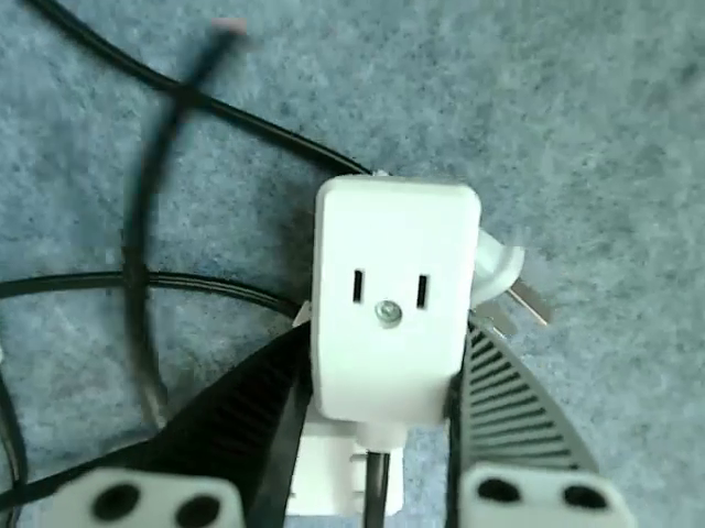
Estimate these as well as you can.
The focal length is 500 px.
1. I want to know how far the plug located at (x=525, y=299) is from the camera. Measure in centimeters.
approximately 12.3 cm
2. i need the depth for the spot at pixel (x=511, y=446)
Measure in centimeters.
approximately 8.5 cm
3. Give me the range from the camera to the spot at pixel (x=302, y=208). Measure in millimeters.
approximately 114 mm
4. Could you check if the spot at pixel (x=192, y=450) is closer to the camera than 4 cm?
no
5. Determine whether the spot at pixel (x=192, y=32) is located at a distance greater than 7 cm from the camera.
yes
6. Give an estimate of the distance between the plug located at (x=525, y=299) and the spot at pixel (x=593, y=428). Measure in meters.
approximately 0.046 m
